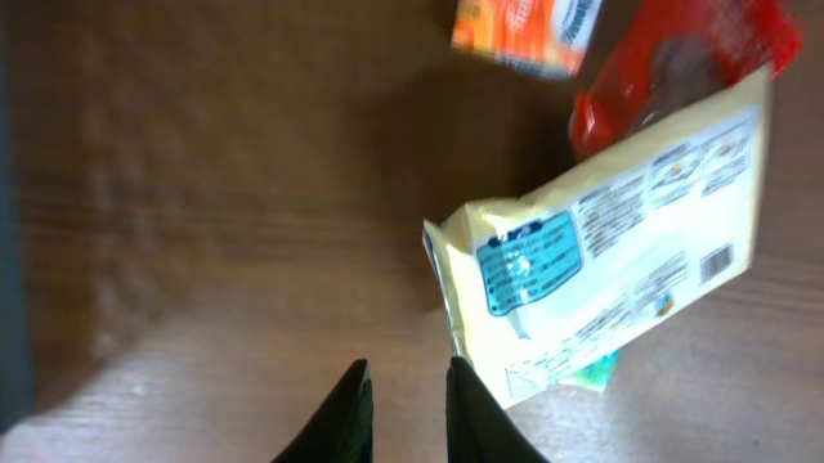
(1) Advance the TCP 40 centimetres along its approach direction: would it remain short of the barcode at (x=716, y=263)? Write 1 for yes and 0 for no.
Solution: 0
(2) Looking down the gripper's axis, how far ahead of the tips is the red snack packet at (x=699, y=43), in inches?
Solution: 7.2 inches
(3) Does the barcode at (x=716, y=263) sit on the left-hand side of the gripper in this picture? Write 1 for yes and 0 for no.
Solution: 0
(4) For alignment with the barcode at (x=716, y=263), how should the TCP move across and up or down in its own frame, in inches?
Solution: right by 7.3 inches / down by 2.2 inches
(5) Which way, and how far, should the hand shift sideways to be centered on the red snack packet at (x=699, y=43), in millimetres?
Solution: right by 160 millimetres
